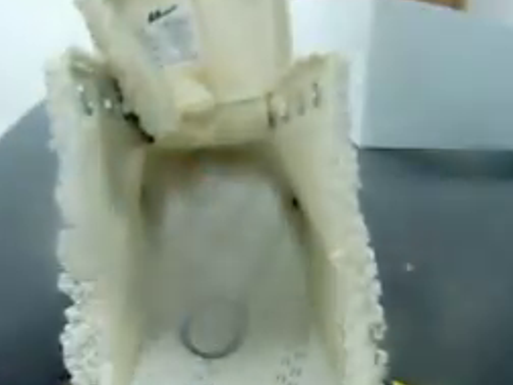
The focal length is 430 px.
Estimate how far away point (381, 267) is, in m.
0.208
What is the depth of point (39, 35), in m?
1.265
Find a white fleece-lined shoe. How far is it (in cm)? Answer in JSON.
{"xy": [224, 328], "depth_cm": 14.0}
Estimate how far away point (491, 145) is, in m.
0.413
